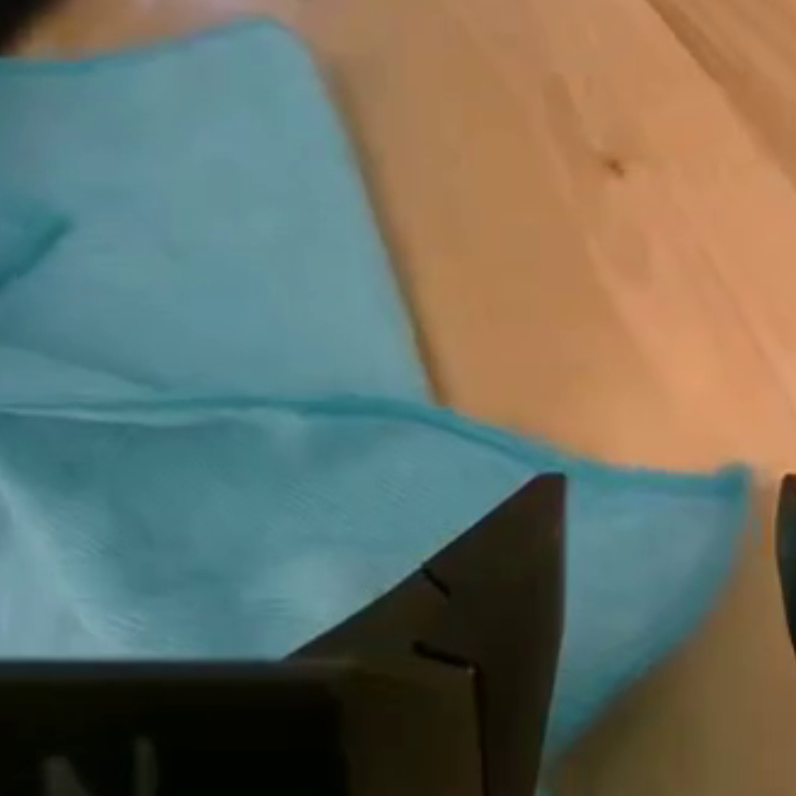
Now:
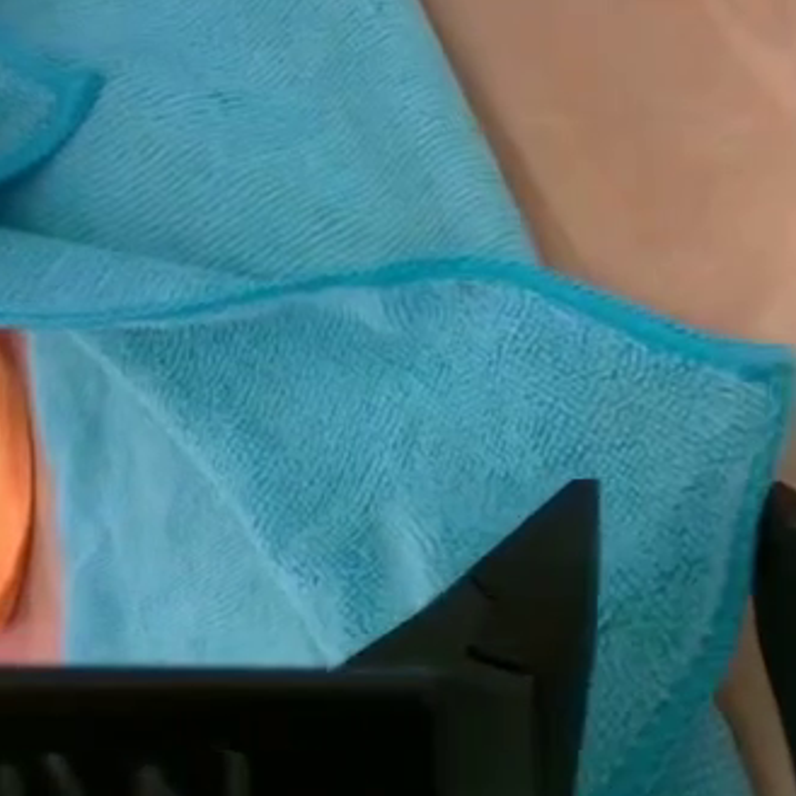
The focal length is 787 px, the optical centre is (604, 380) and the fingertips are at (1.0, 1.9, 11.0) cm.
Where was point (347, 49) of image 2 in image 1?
[300, 228]
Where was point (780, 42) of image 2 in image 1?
[635, 285]
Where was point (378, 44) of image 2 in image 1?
[327, 228]
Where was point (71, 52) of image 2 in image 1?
[46, 200]
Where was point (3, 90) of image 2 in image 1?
out of view
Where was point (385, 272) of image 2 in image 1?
[310, 402]
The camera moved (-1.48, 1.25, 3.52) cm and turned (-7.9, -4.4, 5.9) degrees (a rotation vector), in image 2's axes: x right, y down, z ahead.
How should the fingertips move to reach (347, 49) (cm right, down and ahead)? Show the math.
Same point in image 1: (300, 228)
Lens distortion: small
Corrected for the turn = (300, 228) rotated by (7.9, 4.4, -5.9) degrees = (339, 147)
Disparity in y = 147 − 49 = 98 px
Pixels from centre = 147 − 380 = -233 px
Depth = (focal length × move down − pixels from centre × move ahead) ÷ disparity = (787 × 1.25 − (-233) × 3.52) ÷ 98 = (983.75 − (-820.16)) ÷ 98 = 1803.91 ÷ 98 = 18.4 cm
Right of the camera = (x − centre x) × depth ÷ focal length = (347 − 604) × 18.4 ÷ 787 = -6.0 cm
Down from the camera = (y − centre y) × depth ÷ focal length = (49 − 380) × 18.4 ÷ 787 = -7.7 cm
Offset = (right, down, depth) − fingertips = (-6.0, -7.7, 18.4) − (1.0, 1.9, 11.0) = (-7.0, -9.6, 7.4) cm
Between the fingers? no
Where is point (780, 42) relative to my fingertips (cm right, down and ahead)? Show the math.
Same point in image 1: (635, 285)
Lens distortion: small
Corrected for the turn = (635, 285) rotated by (7.9, 4.4, -5.9) degrees = (681, 166)
Disparity in y = 166 − 42 = 124 px
Pixels from centre = 166 − 380 = -214 px
Depth = (focal length × move down − pixels from centre × move ahead) ÷ disparity = (787 × 1.25 − (-214) × 3.52) ÷ 124 = (983.75 − (-753.28)) ÷ 124 = 1737.03 ÷ 124 = 14.0 cm
Right of the camera = (x − centre x) × depth ÷ focal length = (780 − 604) × 14.0 ÷ 787 = 3.1 cm
Down from the camera = (y − centre y) × depth ÷ focal length = (42 − 380) × 14.0 ÷ 787 = -6.0 cm
Offset = (right, down, depth) − fingertips = (3.1, -6.0, 14.0) − (1.0, 1.9, 11.0) = (2.1, -7.9, 3.0) cm
Between the fingers? no
